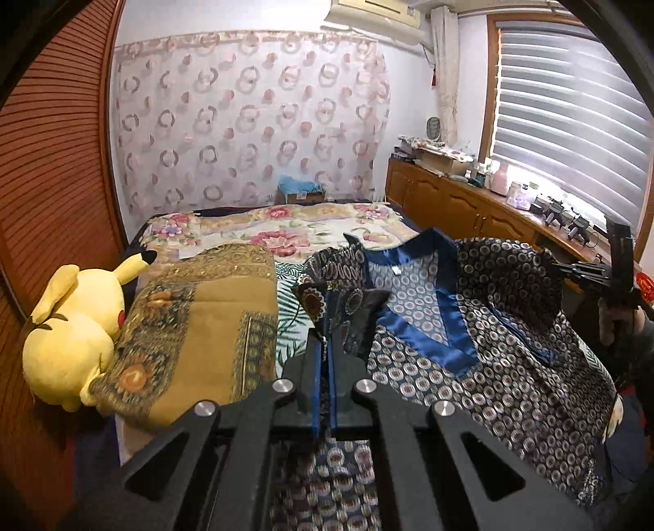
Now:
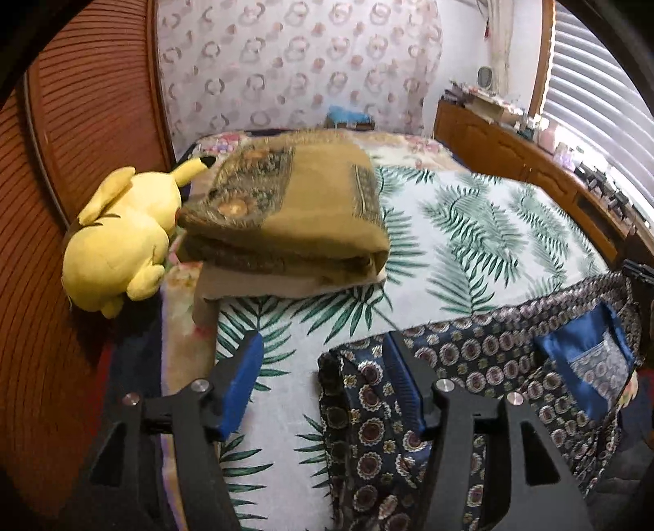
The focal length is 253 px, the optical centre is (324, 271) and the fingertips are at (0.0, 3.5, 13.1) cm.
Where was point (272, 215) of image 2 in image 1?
[163, 391]
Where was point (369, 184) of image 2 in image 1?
[260, 344]
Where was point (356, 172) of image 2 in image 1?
[247, 328]
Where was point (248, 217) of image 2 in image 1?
[145, 392]
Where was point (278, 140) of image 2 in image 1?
[188, 276]
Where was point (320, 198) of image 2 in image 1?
[206, 369]
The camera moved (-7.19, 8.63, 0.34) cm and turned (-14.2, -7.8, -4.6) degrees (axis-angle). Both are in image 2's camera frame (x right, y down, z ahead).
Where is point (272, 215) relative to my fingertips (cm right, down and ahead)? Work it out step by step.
Same point in image 1: (163, 391)
Lens distortion: too large to triangulate
Depth by eye ≈ 16.8 cm
Right of the camera ≈ -3.6 cm
Down from the camera ≈ -3.9 cm
Offset = (right, down, depth) - fingertips = (-3.6, -3.9, 16.8) - (0.0, 3.5, 13.1) = (-3.6, -7.4, 3.7) cm
Between the fingers? no
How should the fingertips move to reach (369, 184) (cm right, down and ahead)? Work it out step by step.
Same point in image 1: (260, 344)
Lens distortion: too large to triangulate
Depth by eye ≈ 22.3 cm
Right of the camera ≈ 4.2 cm
Down from the camera ≈ -8.1 cm
Offset = (right, down, depth) - fingertips = (4.2, -8.1, 22.3) - (0.0, 3.5, 13.1) = (4.2, -11.6, 9.2) cm
Between the fingers? no
